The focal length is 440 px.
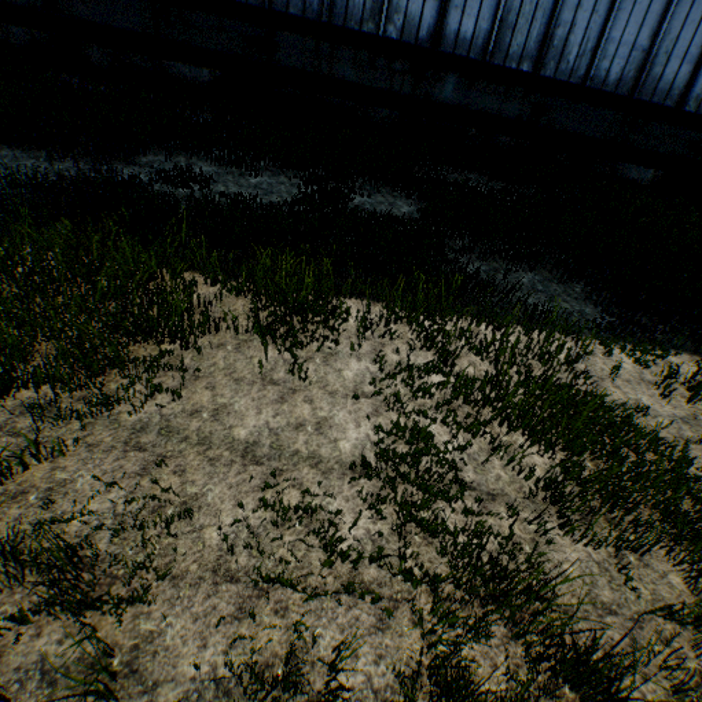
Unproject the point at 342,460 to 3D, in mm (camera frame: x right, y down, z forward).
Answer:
(-72, 1035, 4099)

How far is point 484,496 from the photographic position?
4070mm

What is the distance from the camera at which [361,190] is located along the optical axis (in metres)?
9.22

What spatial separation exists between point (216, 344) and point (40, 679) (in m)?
3.15

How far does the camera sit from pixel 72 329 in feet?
15.3

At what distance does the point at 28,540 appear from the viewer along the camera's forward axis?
313 cm

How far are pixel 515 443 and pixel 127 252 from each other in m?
4.91

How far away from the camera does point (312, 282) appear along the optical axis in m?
5.44

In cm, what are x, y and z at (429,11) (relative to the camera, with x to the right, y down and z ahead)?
(201, -862, 1134)

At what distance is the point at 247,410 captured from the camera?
14.3 feet

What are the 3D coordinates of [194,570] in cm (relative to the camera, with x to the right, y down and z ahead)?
(-113, 159, 317)

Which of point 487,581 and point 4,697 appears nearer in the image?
point 4,697

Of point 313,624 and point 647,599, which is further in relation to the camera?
point 647,599

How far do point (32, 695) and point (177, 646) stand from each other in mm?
774

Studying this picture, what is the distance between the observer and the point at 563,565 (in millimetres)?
3684

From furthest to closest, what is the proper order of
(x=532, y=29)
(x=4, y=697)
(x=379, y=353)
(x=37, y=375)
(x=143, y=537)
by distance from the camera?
1. (x=532, y=29)
2. (x=379, y=353)
3. (x=37, y=375)
4. (x=143, y=537)
5. (x=4, y=697)

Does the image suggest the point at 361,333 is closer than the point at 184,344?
No

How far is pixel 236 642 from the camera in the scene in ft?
9.44

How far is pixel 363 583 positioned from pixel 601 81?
14.4 m

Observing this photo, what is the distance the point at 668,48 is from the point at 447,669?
15.7m

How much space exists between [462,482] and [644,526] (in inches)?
72.6

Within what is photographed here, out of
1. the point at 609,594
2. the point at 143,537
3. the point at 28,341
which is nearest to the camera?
the point at 143,537

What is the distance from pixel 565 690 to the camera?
298 centimetres
